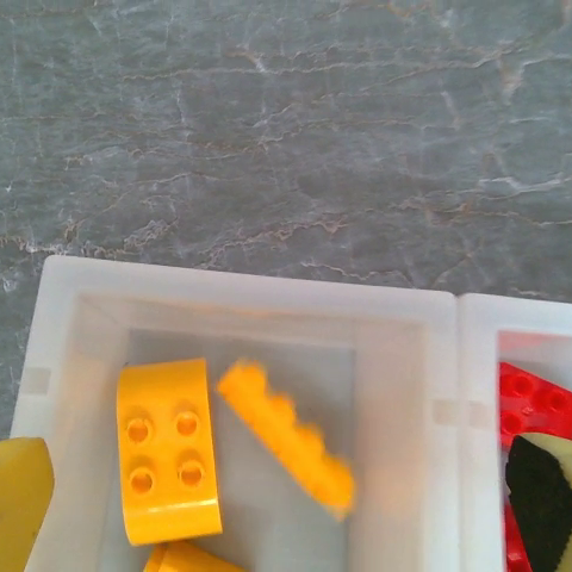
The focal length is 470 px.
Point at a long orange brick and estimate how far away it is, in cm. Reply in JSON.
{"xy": [287, 437], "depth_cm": 18.0}
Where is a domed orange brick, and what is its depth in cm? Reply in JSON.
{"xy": [168, 451], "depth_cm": 15.6}
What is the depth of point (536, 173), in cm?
24.1
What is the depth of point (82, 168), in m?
0.22
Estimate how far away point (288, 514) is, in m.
0.19
